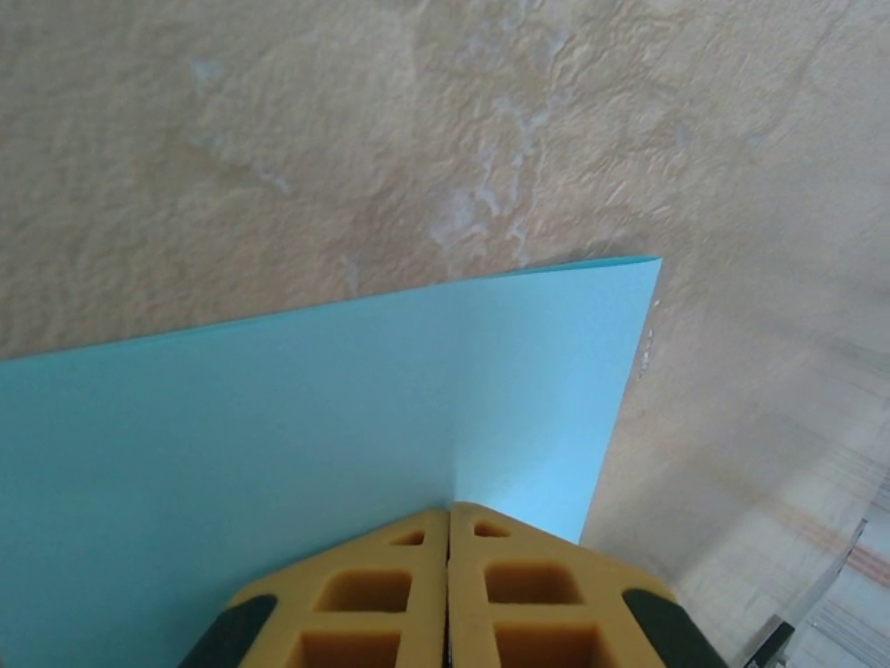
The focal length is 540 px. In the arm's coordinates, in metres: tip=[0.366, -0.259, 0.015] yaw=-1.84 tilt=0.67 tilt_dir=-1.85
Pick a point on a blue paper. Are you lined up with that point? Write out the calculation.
Blue paper: pixel (177, 465)
Spot straight below the gripper: (443, 528)
Gap right in the image: about -0.037 m
Gap up in the image: about 0.033 m
Image right, in the arm's axes = (cos(yaw), sin(yaw)) = (cos(-1.84), sin(-1.84)) = (-0.266, -0.964)
Image up, in the arm's axes = (-sin(yaw), cos(yaw)) = (0.964, -0.266)
Move = gap right * image right + gap up * image up = -0.037 * (-0.266, -0.964) + 0.033 * (0.964, -0.266) = (0.042, 0.027) m
Goal = tip + move = (0.366, -0.259) + (0.042, 0.027) = (0.408, -0.232) m
Distance to move = sqrt(0.042^2 + 0.027^2) = 0.050 m
Lined up (within 0.02 m)? 0.050 >= 0.02, so no
